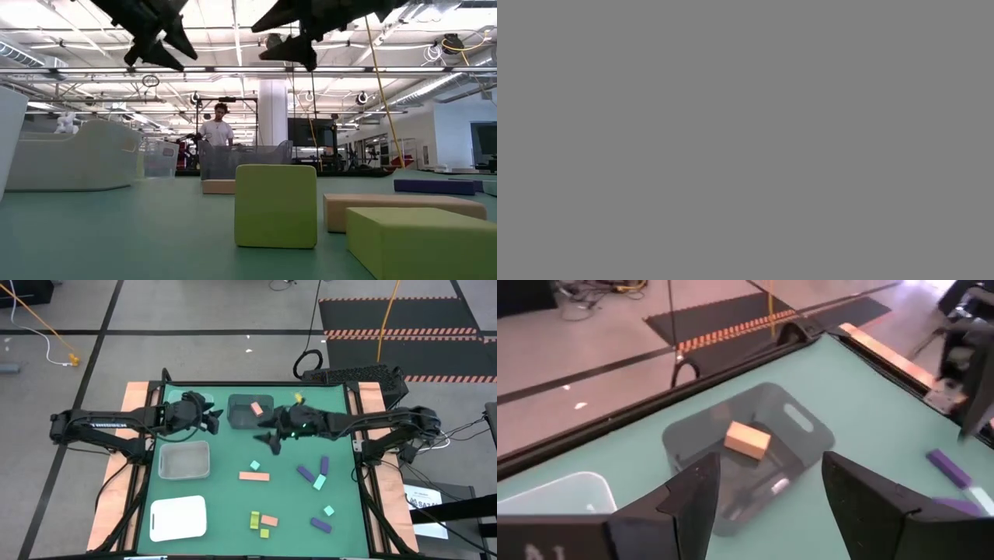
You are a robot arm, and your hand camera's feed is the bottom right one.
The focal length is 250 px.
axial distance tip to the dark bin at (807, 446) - 25 cm
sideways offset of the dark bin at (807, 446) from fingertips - right by 8 cm
